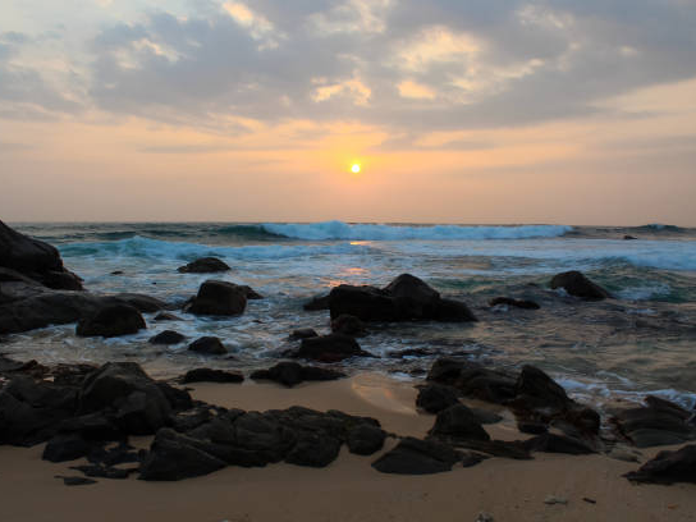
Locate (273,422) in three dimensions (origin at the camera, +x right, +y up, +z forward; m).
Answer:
(-0.52, -1.12, 3.51)

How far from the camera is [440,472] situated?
302cm

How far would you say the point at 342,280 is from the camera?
1403 cm

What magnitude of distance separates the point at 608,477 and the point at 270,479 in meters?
2.00

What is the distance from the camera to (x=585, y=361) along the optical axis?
5958 mm

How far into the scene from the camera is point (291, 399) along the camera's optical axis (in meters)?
4.49

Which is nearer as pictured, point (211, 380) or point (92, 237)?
point (211, 380)

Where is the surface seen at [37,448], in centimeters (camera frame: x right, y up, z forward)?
(-200, -121, 325)

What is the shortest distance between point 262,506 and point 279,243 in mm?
32360

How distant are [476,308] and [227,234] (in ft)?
105

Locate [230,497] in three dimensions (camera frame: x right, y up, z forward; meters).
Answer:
(-0.62, -1.25, 2.69)

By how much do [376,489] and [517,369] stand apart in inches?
133

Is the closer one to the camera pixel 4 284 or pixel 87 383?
pixel 87 383

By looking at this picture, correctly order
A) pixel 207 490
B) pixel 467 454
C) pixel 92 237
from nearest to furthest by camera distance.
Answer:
1. pixel 207 490
2. pixel 467 454
3. pixel 92 237

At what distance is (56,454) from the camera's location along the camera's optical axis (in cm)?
311

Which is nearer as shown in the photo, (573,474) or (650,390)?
(573,474)

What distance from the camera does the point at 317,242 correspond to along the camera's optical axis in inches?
1471

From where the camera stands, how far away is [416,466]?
3075 millimetres

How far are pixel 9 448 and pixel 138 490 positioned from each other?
119 cm

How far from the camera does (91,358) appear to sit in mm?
5891

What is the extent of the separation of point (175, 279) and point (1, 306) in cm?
643

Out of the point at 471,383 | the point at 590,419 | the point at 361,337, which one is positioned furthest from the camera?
the point at 361,337

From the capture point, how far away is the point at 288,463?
3111 millimetres
